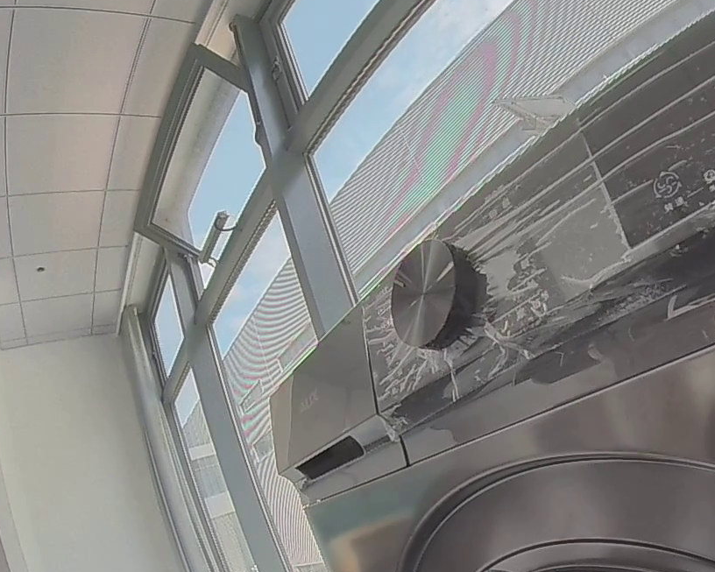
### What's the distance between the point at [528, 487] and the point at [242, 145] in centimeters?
roughly 240.5 cm

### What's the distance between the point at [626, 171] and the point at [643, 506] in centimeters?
roughly 14.6 cm

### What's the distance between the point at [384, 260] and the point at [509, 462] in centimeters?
roughly 136.2 cm

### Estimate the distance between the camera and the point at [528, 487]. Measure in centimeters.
roughly 20.8 cm

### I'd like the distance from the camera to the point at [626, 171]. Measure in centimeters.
roughly 16.6 cm

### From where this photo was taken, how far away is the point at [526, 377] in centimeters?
roughly 20.4 cm

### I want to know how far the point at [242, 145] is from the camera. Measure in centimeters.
roughly 237.2 cm

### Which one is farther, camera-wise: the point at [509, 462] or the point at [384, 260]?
the point at [384, 260]

